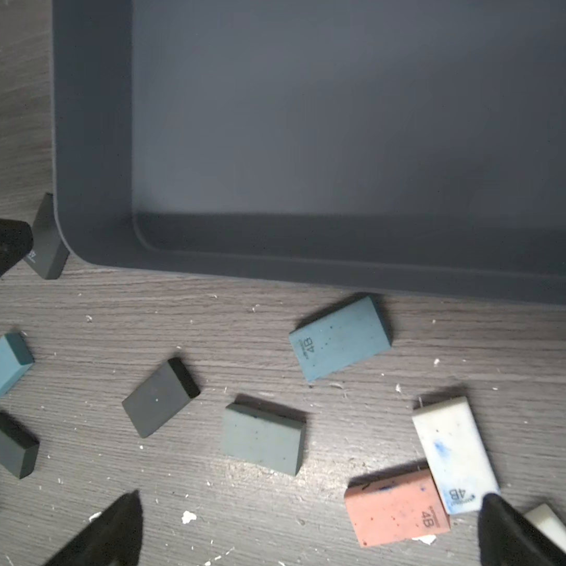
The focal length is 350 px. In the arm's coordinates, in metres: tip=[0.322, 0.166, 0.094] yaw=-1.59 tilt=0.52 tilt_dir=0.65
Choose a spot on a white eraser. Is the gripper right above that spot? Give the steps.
White eraser: pixel (547, 514)
Spot straight below the gripper: (375, 409)
Offset right in the image ≈ 0.075 m
Offset up in the image ≈ -0.035 m
Image right, in the arm's axes = (cos(yaw), sin(yaw)) = (cos(-1.59), sin(-1.59)) = (-0.019, -1.000)
Image up, in the arm's axes = (-sin(yaw), cos(yaw)) = (1.000, -0.019)
Move = offset right × image right + offset up × image up = 0.075 × (-0.019, -1.000) + (-0.035) × (1.000, -0.019) = (-0.036, -0.074) m
Goal = tip + move = (0.322, 0.166) + (-0.036, -0.074) = (0.286, 0.092) m
Distance to move = √((-0.036)² + (-0.074)²) = 0.082 m
Lined up (within 0.02 m)? 0.082 ≥ 0.02, so no
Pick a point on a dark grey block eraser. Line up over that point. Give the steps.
Dark grey block eraser: pixel (9, 443)
Spot straight below the gripper: (375, 409)
Offset right in the image ≈ -0.255 m
Offset up in the image ≈ -0.049 m
Image right, in the arm's axes = (cos(yaw), sin(yaw)) = (cos(-1.59), sin(-1.59)) = (-0.019, -1.000)
Image up, in the arm's axes = (-sin(yaw), cos(yaw)) = (1.000, -0.019)
Move = offset right × image right + offset up × image up = -0.255 × (-0.019, -1.000) + (-0.049) × (1.000, -0.019) = (-0.044, 0.256) m
Goal = tip + move = (0.322, 0.166) + (-0.044, 0.256) = (0.278, 0.422) m
Distance to move = √((-0.044)² + 0.256²) = 0.260 m
Lined up already (within 0.02 m)? 0.260 ≥ 0.02, so no
